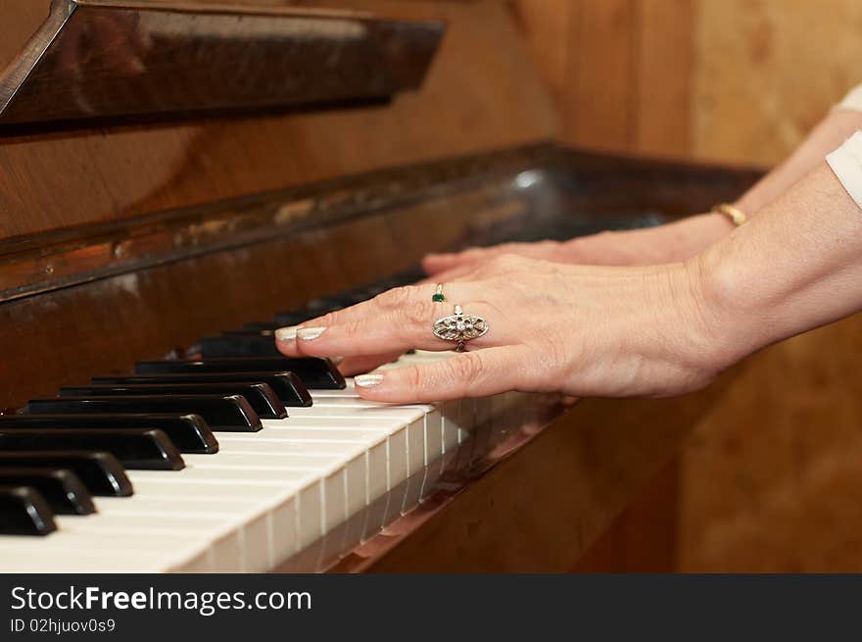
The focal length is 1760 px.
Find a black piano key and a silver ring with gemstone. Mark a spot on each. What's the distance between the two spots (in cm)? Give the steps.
Black piano key: pixel (195, 405), depth ≈ 59.5 cm
Silver ring with gemstone: pixel (459, 328), depth ≈ 65.0 cm
Offset in the image plane ≈ 9.4 cm
Depth offset = 65.0 − 59.5 = 5.5 cm
Distance = √(offset in the image plane² + depth offset²) = √(9.4² + 5.5²) = 10.9 cm
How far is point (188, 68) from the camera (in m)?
0.721
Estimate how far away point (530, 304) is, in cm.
65.9
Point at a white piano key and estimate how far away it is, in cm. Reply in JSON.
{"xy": [374, 444], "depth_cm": 57.9}
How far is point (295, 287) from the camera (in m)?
0.794
